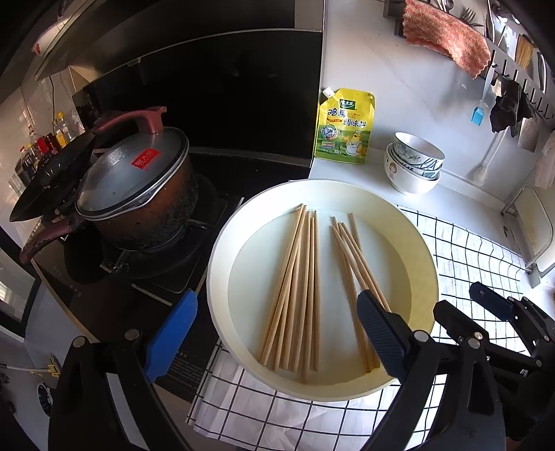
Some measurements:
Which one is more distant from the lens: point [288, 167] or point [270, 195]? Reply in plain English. The more distant is point [288, 167].
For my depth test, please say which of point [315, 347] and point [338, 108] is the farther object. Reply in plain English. Point [338, 108] is farther.
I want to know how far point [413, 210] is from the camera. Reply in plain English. 357 millimeters or so.
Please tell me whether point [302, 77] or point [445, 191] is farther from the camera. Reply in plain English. It would be point [445, 191].
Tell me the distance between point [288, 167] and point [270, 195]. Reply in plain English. They're about 184 millimeters apart.
